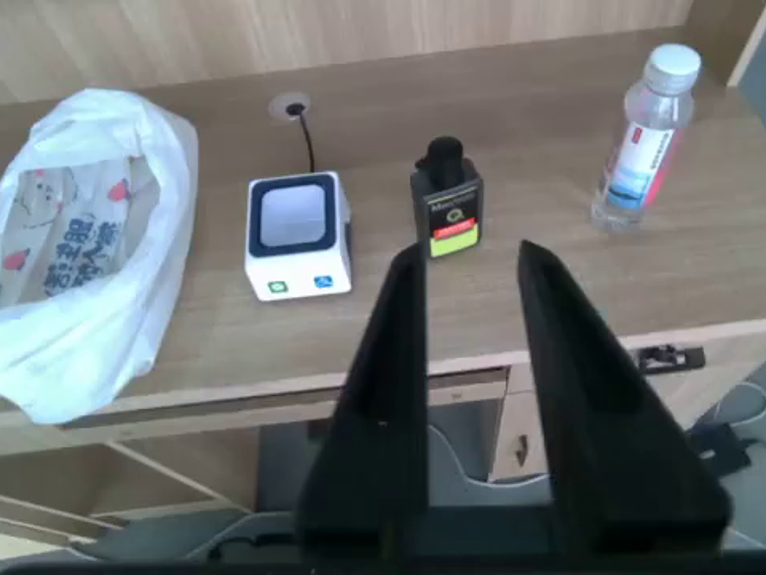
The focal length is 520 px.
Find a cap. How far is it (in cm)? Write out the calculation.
Location: (675, 63)
Endpoints: (647, 60), (696, 76)
Apparent size = sqrt((696 - 647)**2 + (76 - 60)**2) = 52 px
Real size ~ 3.8 cm
Depth = focal length * real size / apparent size = 520 * 3.8 / 52 = 38.0 cm
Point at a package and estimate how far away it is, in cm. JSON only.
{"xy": [55, 309], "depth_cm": 42.7}
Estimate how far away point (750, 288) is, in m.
0.529
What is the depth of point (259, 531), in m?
1.092
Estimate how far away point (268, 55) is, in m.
0.713
